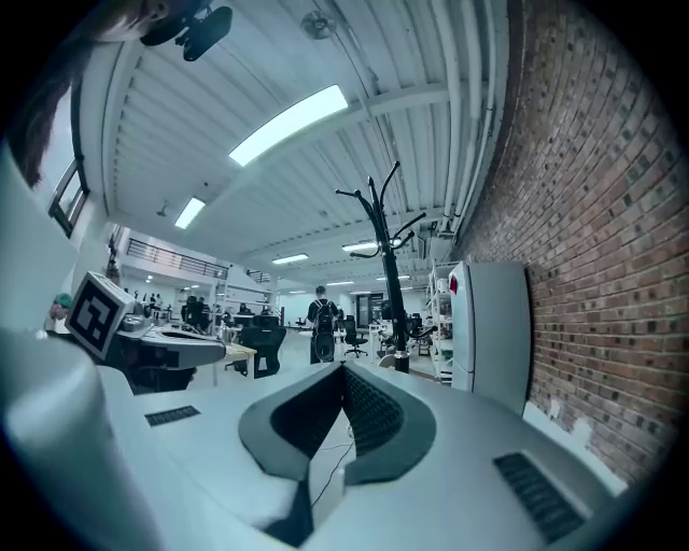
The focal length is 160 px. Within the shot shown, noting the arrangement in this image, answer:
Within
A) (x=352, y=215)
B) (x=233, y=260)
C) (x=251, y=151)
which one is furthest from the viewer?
(x=233, y=260)

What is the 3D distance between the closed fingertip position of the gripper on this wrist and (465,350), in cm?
140.6

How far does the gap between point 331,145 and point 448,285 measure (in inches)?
101.36

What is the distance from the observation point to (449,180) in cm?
148.6

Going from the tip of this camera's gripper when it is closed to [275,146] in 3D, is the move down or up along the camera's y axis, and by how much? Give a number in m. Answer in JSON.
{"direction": "up", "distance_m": 1.450}

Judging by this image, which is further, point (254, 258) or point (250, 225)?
point (254, 258)

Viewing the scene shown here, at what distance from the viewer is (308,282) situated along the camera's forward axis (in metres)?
4.51

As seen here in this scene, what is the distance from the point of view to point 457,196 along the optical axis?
1.88 m

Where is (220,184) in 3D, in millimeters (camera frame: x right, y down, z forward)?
(-1842, -1365, 1841)

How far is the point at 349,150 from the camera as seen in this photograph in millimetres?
1605

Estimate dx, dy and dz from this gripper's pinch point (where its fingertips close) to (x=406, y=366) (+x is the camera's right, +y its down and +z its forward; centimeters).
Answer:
(22.0, 26.0, 40.1)

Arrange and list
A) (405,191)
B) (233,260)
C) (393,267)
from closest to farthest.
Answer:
(393,267)
(405,191)
(233,260)

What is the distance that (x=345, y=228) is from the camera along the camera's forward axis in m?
3.17

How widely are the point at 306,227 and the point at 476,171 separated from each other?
297.9 cm

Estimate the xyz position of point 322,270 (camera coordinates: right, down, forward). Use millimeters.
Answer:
(-652, -186, 4536)

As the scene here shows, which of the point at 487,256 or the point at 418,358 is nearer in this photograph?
the point at 487,256

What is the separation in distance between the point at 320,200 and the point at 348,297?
3404mm

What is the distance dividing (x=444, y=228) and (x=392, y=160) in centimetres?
149.8

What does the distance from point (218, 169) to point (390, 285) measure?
2.57m

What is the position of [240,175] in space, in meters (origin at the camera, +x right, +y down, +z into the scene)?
(-1.345, -1.302, 1.668)

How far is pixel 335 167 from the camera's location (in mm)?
1849

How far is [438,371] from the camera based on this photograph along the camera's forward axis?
2040mm

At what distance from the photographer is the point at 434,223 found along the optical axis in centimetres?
298.9

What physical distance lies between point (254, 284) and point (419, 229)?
459.4 cm

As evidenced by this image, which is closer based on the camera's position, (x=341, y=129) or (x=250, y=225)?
(x=341, y=129)

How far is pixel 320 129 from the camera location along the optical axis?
46.03 inches

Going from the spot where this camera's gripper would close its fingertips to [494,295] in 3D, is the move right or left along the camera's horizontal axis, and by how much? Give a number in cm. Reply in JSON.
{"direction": "right", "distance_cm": 113.2}
